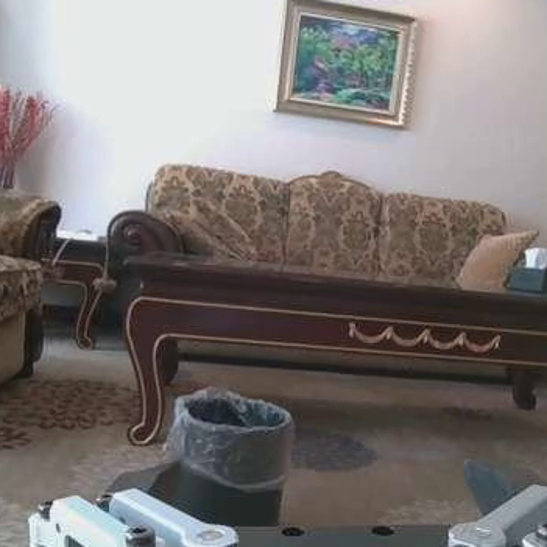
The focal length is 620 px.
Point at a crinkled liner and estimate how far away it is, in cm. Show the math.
Location: (229, 437)
Edge pixels: (173, 424), (288, 453)
Size in the image = sqrt((288 - 173)^2 + (453 - 424)^2) = 119 px
Actual size: about 22.1 cm
Distance from the camera = focal length * actual size / size in the image = 620 * 22.1 / 119 = 115.1 cm
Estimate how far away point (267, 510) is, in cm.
115.2
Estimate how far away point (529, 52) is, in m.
3.81
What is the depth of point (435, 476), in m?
1.71
